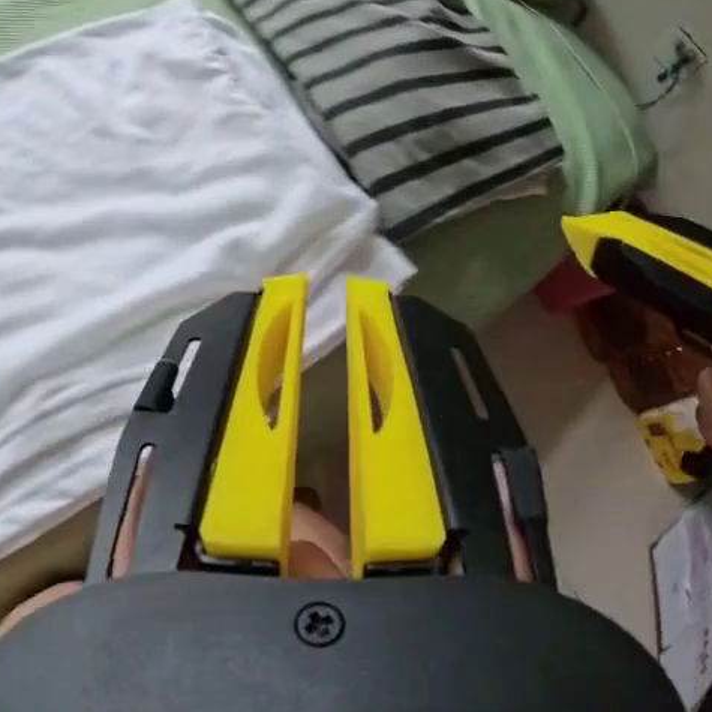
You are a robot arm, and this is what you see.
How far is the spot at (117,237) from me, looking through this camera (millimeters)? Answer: 256 mm, roughly.
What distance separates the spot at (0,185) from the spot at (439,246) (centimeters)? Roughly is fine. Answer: Around 37 cm, point to point.
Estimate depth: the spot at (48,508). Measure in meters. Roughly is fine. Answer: Close to 0.21 m.
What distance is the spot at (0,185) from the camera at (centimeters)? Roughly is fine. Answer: It's 23 cm away.
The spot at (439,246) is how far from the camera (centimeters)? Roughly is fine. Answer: 36 cm, roughly.
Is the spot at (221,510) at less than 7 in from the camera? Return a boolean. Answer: true
